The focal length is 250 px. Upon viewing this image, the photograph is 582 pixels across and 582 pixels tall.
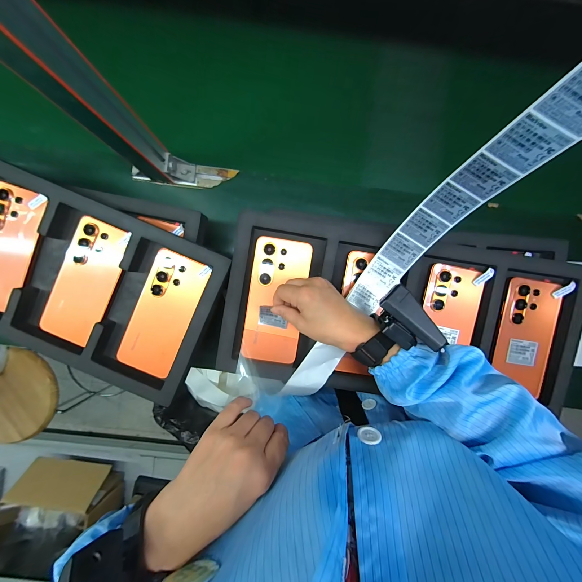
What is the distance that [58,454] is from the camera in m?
1.020

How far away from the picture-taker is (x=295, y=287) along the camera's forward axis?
28.8 cm

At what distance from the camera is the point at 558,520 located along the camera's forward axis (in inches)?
6.61

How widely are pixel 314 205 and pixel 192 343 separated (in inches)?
12.95

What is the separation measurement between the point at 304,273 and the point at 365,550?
27.0cm

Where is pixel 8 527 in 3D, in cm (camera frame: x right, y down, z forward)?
(-95.3, 79.6, 85.0)

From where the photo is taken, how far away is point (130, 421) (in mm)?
1191

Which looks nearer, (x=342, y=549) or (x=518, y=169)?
(x=342, y=549)

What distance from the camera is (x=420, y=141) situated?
19.05 inches

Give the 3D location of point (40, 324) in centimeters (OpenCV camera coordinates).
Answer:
(-34.1, 4.5, 34.3)

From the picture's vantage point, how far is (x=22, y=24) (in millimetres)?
208

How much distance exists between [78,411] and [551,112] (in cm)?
164.8

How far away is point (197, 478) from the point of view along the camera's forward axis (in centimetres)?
20.6

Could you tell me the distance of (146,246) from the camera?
1.157ft

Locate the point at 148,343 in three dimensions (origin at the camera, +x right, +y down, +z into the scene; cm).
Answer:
(-19.9, 7.4, 35.1)

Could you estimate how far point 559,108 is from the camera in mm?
167

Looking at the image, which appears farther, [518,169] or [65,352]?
[65,352]

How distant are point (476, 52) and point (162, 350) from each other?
2.669 feet

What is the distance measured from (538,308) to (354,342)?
29.3cm

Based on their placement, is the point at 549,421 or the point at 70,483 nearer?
the point at 549,421

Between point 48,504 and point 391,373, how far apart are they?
1.349 meters

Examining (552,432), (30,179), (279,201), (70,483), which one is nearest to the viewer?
(552,432)

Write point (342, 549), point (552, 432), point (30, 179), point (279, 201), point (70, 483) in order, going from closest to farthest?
point (342, 549)
point (552, 432)
point (30, 179)
point (279, 201)
point (70, 483)
